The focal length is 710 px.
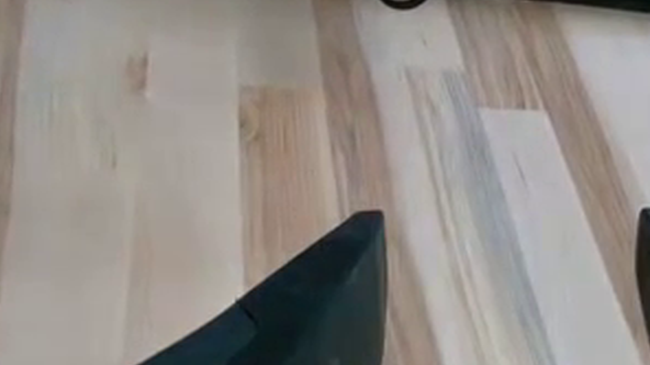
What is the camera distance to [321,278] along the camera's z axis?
0.082 meters

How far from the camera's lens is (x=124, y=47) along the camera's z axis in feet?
1.222

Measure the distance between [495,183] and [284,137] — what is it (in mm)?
110

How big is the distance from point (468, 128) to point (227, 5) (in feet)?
0.500

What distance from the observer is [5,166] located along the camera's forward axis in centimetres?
32.1

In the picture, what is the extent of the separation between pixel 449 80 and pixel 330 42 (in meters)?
0.071

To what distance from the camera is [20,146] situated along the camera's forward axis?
1.075 ft

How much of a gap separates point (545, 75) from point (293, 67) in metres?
0.156

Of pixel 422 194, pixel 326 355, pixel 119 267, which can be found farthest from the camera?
pixel 422 194

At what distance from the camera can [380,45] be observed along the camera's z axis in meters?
0.408

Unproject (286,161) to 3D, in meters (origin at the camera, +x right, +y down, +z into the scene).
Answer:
(-0.017, -0.010, 0.347)

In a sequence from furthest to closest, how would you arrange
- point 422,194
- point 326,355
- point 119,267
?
1. point 422,194
2. point 119,267
3. point 326,355

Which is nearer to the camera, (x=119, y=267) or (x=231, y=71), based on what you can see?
(x=119, y=267)

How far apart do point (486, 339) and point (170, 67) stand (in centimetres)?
20.5

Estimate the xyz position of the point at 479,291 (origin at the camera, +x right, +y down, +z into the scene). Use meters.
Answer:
(0.071, 0.050, 0.321)

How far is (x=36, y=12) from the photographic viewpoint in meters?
0.377

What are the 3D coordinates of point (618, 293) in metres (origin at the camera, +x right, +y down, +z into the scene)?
(0.143, 0.055, 0.332)

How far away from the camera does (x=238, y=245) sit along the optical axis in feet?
1.037

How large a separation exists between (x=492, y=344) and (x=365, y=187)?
0.095m

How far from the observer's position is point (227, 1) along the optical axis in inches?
16.03

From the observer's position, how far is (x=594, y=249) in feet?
1.135

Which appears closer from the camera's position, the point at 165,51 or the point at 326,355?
the point at 326,355
